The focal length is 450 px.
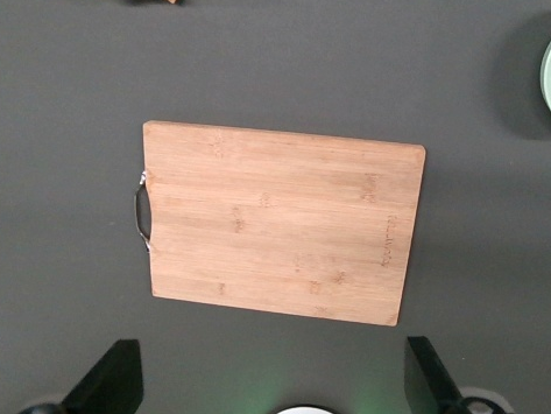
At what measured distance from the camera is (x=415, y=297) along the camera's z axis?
0.574m

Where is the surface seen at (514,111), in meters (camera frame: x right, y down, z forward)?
(0.263, -0.105, 0.478)

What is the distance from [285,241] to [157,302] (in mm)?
211

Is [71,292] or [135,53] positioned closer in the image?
[135,53]

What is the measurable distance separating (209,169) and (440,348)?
1.255ft

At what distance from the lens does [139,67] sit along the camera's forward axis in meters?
0.530

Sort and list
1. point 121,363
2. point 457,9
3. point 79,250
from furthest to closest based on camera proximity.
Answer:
point 79,250, point 457,9, point 121,363

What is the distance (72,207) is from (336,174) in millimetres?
349

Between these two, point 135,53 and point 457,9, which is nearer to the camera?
point 457,9

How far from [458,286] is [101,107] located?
49.2cm

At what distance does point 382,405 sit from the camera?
2.100ft

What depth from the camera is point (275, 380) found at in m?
0.654

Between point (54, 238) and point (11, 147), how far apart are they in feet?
0.427

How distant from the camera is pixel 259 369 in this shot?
0.651m

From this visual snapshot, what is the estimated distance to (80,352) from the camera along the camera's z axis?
69.4 centimetres

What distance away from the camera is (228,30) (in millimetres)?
499

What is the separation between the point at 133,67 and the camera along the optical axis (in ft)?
1.743

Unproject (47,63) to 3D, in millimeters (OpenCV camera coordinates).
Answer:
(-271, -171, 547)

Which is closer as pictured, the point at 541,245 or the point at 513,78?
the point at 513,78

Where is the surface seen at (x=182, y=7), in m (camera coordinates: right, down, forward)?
(-0.103, -0.220, 0.499)

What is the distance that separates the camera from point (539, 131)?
0.480 metres

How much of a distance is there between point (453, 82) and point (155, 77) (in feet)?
1.111

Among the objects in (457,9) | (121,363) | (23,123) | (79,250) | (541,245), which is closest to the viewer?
(121,363)
